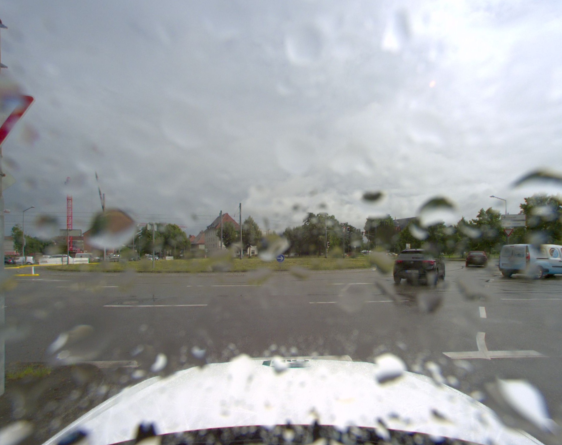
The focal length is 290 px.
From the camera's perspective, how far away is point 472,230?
4991 centimetres

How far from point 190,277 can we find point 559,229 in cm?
4635

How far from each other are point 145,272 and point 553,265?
2336 centimetres

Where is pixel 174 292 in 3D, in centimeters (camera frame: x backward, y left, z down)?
(-1039, 396, 256)

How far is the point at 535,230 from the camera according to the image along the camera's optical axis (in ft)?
136

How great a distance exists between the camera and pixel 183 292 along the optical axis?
10.2m

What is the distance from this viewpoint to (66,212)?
10.3 ft

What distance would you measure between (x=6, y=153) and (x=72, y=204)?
2.20ft

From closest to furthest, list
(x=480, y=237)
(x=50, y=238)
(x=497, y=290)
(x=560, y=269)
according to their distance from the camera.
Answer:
(x=50, y=238)
(x=497, y=290)
(x=560, y=269)
(x=480, y=237)

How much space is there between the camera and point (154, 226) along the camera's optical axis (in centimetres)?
2039

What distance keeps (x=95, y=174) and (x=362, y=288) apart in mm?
9782

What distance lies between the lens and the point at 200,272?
18.0 metres

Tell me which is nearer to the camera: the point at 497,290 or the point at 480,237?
the point at 497,290

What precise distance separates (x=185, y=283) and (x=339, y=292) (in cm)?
707

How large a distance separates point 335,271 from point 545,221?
40.3 m

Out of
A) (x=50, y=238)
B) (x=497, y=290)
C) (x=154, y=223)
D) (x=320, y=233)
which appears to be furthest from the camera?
(x=320, y=233)

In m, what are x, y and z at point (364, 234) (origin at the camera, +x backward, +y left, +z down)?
(-64.99, -19.06, 2.75)

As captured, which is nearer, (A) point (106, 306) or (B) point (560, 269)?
(A) point (106, 306)

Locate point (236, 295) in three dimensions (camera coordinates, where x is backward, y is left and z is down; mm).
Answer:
(-9290, 1476, 2408)

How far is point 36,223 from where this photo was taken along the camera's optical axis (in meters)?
2.95

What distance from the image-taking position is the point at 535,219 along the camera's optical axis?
130 ft

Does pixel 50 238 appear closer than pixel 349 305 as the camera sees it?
Yes

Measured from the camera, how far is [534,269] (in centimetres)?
1444
